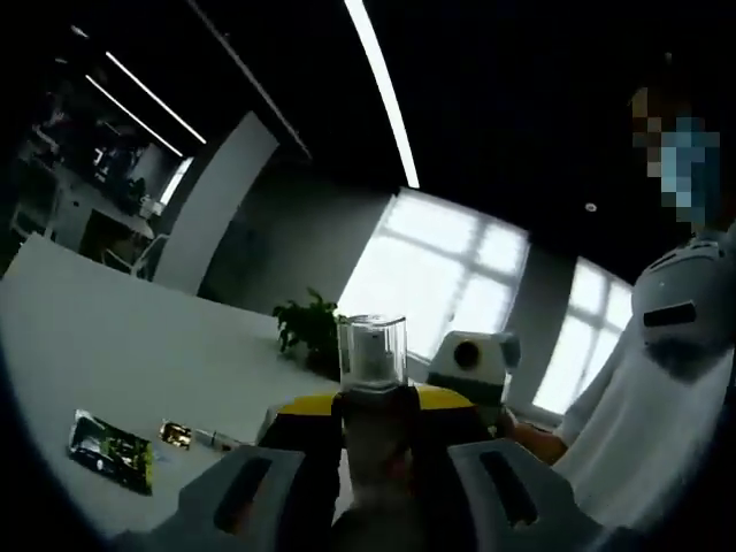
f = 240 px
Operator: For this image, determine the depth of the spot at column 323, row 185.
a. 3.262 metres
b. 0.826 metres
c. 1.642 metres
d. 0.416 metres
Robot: a
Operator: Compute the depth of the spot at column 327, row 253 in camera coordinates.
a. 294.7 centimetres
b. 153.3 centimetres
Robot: a
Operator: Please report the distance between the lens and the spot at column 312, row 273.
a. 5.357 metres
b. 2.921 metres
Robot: b
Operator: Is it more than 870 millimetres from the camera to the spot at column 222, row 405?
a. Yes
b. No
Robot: b
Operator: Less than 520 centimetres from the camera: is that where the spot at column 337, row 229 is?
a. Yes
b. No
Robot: a
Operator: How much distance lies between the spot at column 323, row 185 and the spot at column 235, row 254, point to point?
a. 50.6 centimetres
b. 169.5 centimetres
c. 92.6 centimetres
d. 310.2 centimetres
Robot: b
